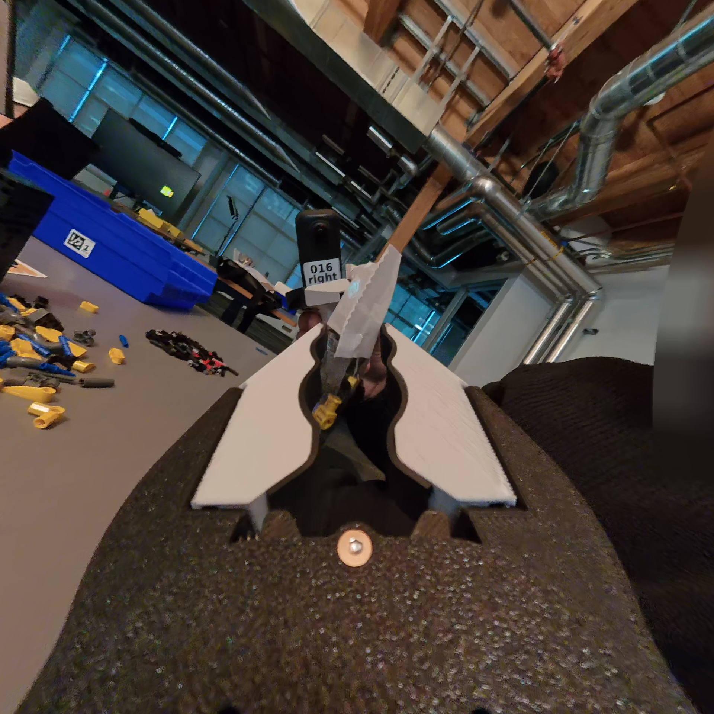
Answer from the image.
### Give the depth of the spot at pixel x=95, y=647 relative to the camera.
4.4 cm

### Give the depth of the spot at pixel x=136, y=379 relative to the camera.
29.3 cm

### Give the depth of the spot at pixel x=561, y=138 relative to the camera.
267.1 cm

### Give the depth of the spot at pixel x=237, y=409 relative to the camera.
8.6 cm

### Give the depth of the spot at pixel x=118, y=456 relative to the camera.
19.7 cm

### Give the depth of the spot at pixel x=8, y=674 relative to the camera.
9.5 cm

